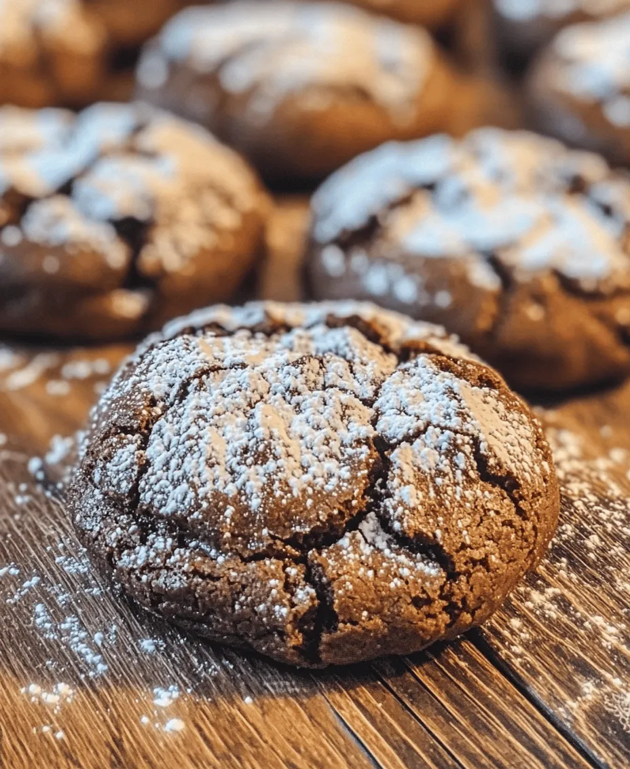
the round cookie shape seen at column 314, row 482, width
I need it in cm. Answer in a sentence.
The round cookie shape seen at column 314, row 482 has a width of 6.4 cm.

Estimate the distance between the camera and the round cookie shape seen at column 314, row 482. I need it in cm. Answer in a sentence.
The round cookie shape seen at column 314, row 482 appears at a camera distance of 15.9 cm.

